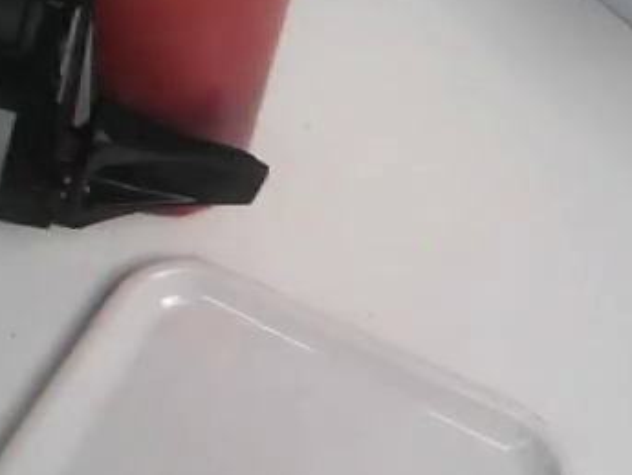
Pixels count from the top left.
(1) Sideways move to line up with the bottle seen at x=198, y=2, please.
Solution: 3.9 centimeters to the left
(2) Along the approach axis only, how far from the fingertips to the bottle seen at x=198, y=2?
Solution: 19.1 centimeters
